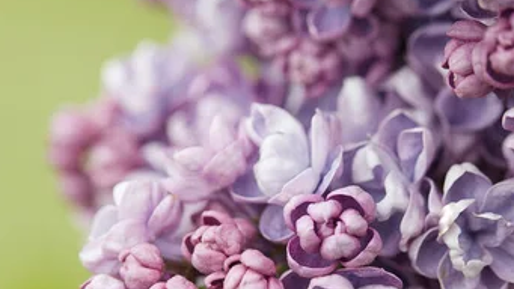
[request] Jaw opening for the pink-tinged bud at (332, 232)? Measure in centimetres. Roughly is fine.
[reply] 1
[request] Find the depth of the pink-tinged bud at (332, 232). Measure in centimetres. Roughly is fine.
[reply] 22
